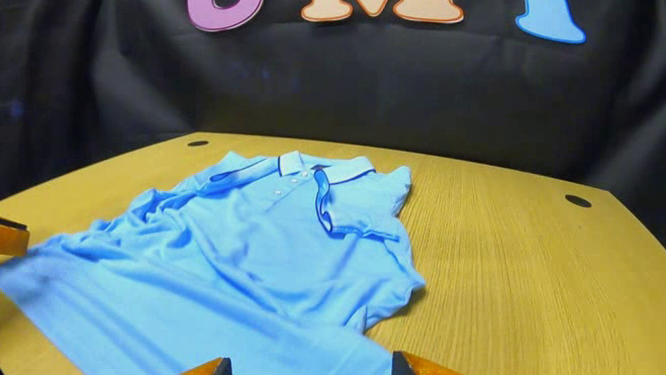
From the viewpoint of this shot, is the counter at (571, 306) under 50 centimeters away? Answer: yes
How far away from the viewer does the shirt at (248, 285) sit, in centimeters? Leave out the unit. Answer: 24.3
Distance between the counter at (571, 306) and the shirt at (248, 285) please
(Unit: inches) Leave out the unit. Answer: 11.9
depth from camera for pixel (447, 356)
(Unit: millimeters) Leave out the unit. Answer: 185
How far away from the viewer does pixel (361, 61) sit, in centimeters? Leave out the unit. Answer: 69.4
